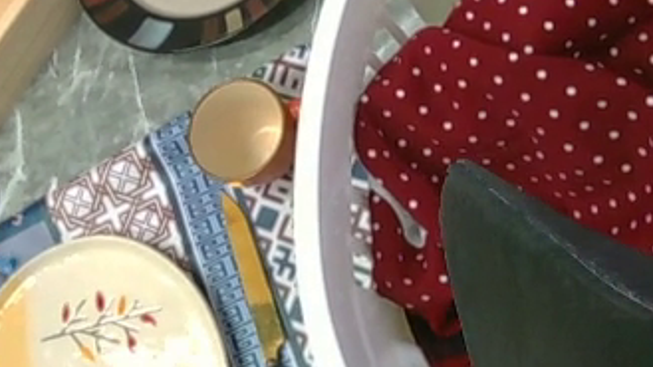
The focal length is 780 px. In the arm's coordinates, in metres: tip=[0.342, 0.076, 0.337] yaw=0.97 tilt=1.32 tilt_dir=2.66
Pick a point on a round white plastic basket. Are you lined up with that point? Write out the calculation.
Round white plastic basket: pixel (344, 108)
Spot straight below the gripper: (495, 338)
Gap right in the image ≈ -0.032 m
Gap up in the image ≈ 0.087 m
Image right, in the arm's axes = (cos(yaw), sin(yaw)) = (cos(0.97), sin(0.97)) = (0.565, 0.825)
Image up, in the arm's axes = (-sin(yaw), cos(yaw)) = (-0.825, 0.565)
Move = gap right * image right + gap up * image up = -0.032 * (0.565, 0.825) + 0.087 * (-0.825, 0.565) = (-0.090, 0.023) m
New position = tip + move = (0.342, 0.076) + (-0.090, 0.023) = (0.252, 0.099) m
Length of the move = sqrt((-0.090)^2 + 0.023^2) = 0.093 m
Lined up (within 0.02 m)? 0.093 >= 0.02, so no
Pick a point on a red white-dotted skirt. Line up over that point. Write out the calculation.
Red white-dotted skirt: pixel (622, 88)
Spot straight below the gripper: (495, 338)
Gap right in the image ≈ 0.079 m
Gap up in the image ≈ 0.071 m
Image right, in the arm's axes = (cos(yaw), sin(yaw)) = (cos(0.97), sin(0.97)) = (0.565, 0.825)
Image up, in the arm's axes = (-sin(yaw), cos(yaw)) = (-0.825, 0.565)
Move = gap right * image right + gap up * image up = 0.079 * (0.565, 0.825) + 0.071 * (-0.825, 0.565) = (-0.014, 0.105) m
New position = tip + move = (0.342, 0.076) + (-0.014, 0.105) = (0.328, 0.181) m
Length of the move = sqrt((-0.014)^2 + 0.105^2) = 0.106 m
Lined up before moving (within 0.02 m)? 0.106 >= 0.02, so no
